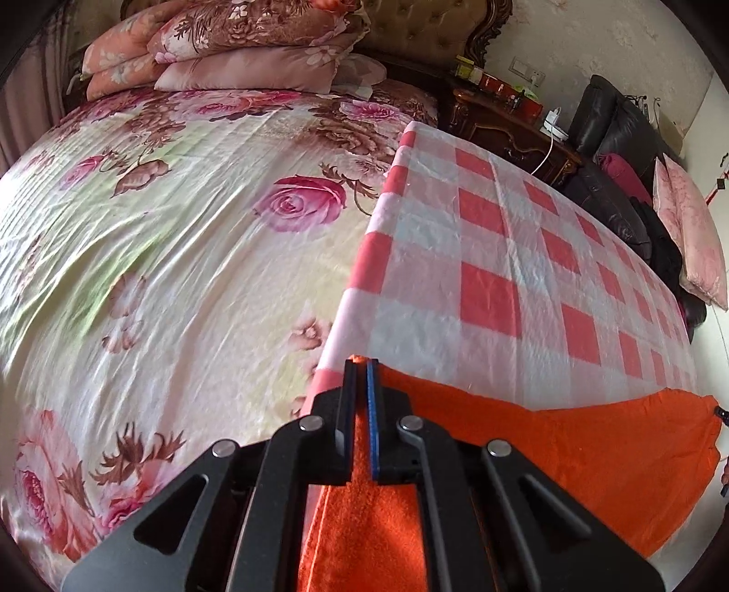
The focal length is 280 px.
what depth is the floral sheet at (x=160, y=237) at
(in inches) 12.5 inches.
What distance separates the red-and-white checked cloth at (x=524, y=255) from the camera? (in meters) 0.253 meters.
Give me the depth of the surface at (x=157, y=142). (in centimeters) 44.2 centimeters.
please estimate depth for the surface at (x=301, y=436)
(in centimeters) 6.8 centimeters.
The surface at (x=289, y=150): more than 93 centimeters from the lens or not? No.
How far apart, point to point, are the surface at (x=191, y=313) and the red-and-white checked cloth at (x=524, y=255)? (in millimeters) 364 millimeters.
